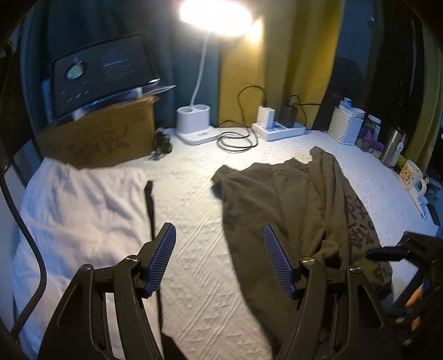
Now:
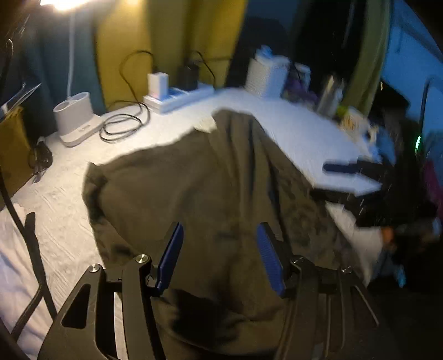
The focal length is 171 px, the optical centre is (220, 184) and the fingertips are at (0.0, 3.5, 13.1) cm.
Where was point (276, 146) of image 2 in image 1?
[348, 182]
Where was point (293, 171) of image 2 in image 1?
[358, 201]
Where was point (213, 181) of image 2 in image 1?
[307, 197]
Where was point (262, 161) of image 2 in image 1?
[340, 190]
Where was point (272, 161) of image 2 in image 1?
[345, 192]
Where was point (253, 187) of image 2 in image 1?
[334, 205]
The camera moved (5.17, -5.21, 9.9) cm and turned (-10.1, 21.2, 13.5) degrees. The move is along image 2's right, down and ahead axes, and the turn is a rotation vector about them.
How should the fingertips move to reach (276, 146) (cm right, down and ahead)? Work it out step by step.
Match in image 1: (348, 182)
Lens distortion: too large to triangulate
Estimated depth ≈ 28.6 cm
Right of the camera ≈ 10.0 cm
Down from the camera ≈ -6.6 cm
Offset = (right, down, depth) - fingertips = (10.0, -6.6, 28.6) - (0.0, 3.5, 13.1) = (10.0, -10.1, 15.5) cm
Would the fingertips close on that exact spot? no
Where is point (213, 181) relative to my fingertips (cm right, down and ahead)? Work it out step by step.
Match in image 1: (307, 197)
Lens distortion: small
Without the rotation = (307, 197) rotated by (10.1, -21.2, -13.5) degrees = (235, 155)
Parallax in y = 155 - 181 = -26 px
Pixels from centre = 155 - 184 = -29 px
Depth = (focal length × move down - pixels from centre × move ahead) / parallax = (171 × (-5.21) - (-29) × 9.9) / (-26) = (-890.91 - (-287.1)) / (-26) = -603.81 / (-26) = 23.2 cm
Right of the camera = (x - centre x) × depth / focal length = (213 - 220) × 23.2 / 171 = -0.9 cm
Down from the camera = (y - centre y) × depth / focal length = (181 - 184) × 23.2 / 171 = -0.4 cm
Offset = (right, down, depth) - fingertips = (-0.9, -0.4, 23.2) - (0.0, 3.5, 13.1) = (-0.9, -3.9, 10.1) cm
Would the fingertips close on that exact spot? no
